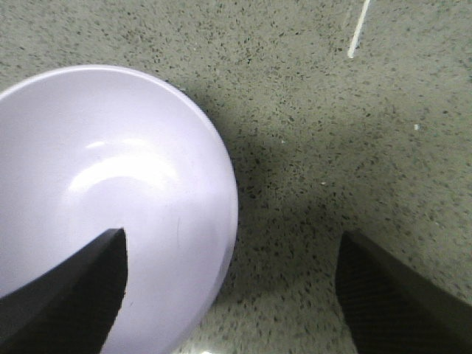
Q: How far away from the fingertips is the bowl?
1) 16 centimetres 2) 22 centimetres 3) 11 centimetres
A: 3)
